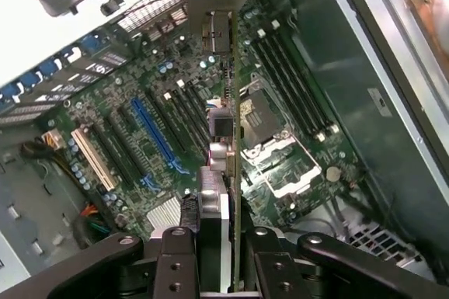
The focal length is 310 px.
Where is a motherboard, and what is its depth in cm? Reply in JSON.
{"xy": [134, 135], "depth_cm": 38.5}
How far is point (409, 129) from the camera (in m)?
0.241
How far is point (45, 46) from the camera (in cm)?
23.0
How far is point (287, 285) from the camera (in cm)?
7.6
